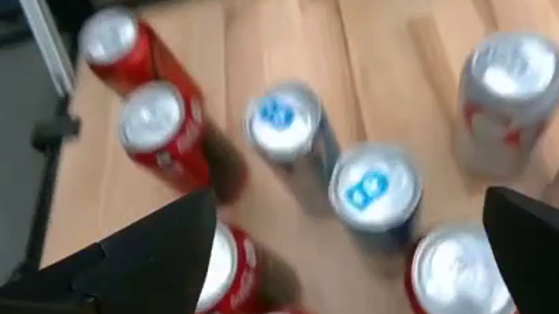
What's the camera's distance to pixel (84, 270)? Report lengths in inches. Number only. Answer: 2.7
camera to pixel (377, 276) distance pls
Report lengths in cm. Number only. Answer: 35.3
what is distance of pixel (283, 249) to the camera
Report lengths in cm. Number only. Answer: 38.6
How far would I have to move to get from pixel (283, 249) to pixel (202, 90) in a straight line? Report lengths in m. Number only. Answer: 0.202
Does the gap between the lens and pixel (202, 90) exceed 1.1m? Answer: Nope.
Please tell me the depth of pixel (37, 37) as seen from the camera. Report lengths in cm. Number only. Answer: 53.0
